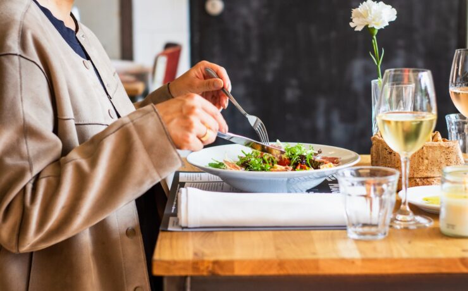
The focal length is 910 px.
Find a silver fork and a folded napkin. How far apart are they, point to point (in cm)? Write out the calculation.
Silver fork: at (249, 117), depth ≈ 150.7 cm
Folded napkin: at (259, 209), depth ≈ 119.5 cm
Difference in the image plane ≈ 13.0 cm
Depth difference = 150.7 - 119.5 = 31.2 cm
Total distance = √(difference in the image plane² + depth difference²) = √(13.0² + 31.2²) = 33.8 cm
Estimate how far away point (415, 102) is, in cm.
119.3
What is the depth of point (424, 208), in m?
1.253
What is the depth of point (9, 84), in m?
1.213
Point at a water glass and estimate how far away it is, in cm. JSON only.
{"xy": [368, 200], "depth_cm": 114.6}
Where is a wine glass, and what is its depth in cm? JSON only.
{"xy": [407, 126], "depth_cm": 119.0}
